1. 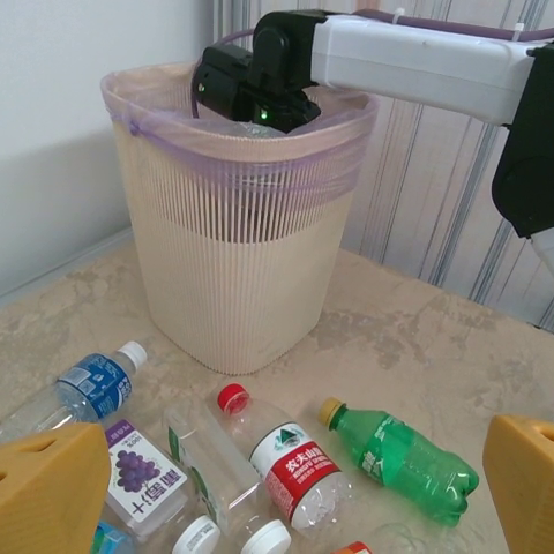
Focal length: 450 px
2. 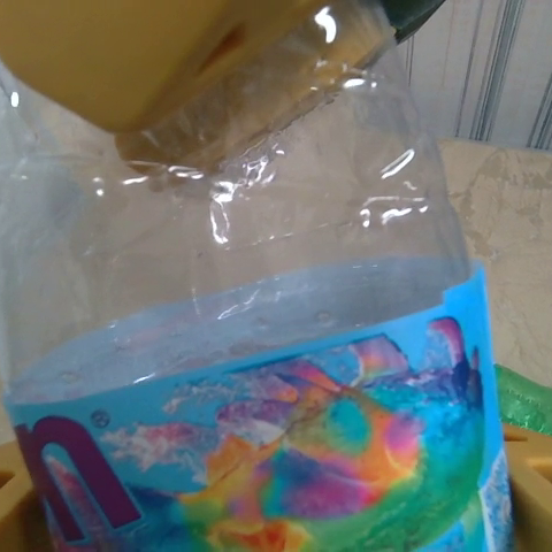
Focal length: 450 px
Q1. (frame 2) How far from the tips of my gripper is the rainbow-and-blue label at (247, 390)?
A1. The gap is 4.6 cm.

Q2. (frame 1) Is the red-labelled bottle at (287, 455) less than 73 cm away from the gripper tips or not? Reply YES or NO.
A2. YES.

